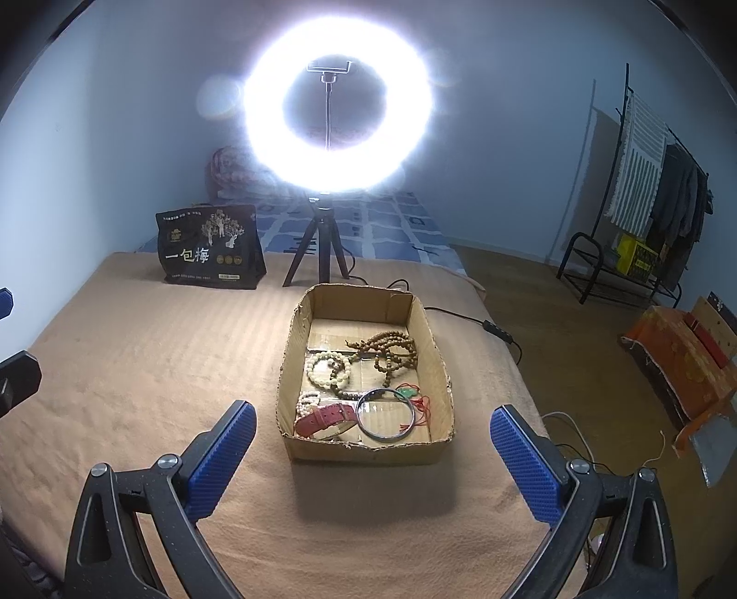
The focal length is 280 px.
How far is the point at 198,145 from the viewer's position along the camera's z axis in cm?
86.8

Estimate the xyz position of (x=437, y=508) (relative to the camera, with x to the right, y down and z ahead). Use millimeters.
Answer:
(69, 195, 241)

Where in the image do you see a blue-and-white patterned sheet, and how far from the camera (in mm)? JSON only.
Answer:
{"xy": [392, 220], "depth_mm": 1017}

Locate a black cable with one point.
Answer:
[465,317]

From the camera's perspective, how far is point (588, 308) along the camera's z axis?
54.67 inches

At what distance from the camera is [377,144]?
14.01 inches

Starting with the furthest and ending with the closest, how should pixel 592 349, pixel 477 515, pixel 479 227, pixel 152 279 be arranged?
1. pixel 479 227
2. pixel 592 349
3. pixel 152 279
4. pixel 477 515

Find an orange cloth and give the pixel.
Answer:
(682, 359)

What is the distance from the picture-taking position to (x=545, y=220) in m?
1.685

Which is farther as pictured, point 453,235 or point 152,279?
point 453,235

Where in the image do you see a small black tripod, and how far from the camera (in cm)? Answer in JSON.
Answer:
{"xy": [324, 249], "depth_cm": 46.3}

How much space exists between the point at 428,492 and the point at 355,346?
0.740ft

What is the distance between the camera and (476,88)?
117.3cm

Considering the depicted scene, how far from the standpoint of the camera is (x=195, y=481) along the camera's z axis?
61 millimetres

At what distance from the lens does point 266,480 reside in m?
0.245

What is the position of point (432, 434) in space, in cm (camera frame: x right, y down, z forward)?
(7.1, 13.1, 30.3)

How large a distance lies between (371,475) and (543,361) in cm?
99.4

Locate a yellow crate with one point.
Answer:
[638, 259]

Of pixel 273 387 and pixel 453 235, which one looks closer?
pixel 273 387

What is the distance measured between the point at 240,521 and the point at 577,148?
2387mm

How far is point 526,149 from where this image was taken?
1.389 m

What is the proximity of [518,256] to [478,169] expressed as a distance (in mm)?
733

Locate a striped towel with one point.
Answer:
(638, 168)
